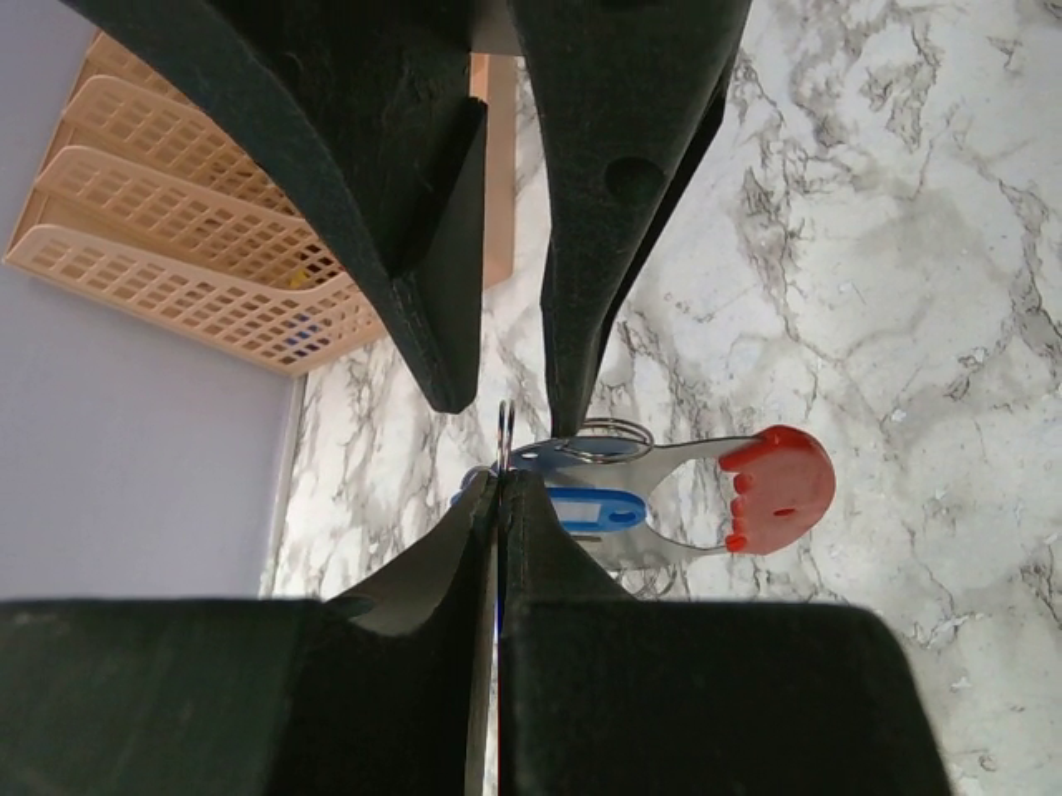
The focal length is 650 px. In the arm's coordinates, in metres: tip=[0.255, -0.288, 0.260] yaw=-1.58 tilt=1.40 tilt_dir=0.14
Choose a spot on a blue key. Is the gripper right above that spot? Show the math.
Blue key: at (581, 508)
Where the gripper would land: (831, 616)
Offset right in the image ≈ 0.007 m (measured in the arm's xy plane; from this camera angle, the point appears left of the landing spot)
Offset up in the image ≈ -0.001 m
Image right, in the arm's axes = (cos(yaw), sin(yaw)) = (cos(-1.58), sin(-1.58)) = (-0.009, -1.000)
Image up, in the arm's axes = (-sin(yaw), cos(yaw)) = (1.000, -0.009)
Move = offset right * image right + offset up * image up = 0.007 * (-0.009, -1.000) + (-0.001) * (1.000, -0.009) = (-0.001, -0.007) m
New position = tip + move = (0.255, -0.288) + (-0.001, -0.007) = (0.254, -0.295) m
Length of the move = sqrt((-0.001)^2 + (-0.007)^2) = 0.007 m
Lined up (within 0.02 m)? 0.007 < 0.02, so yes
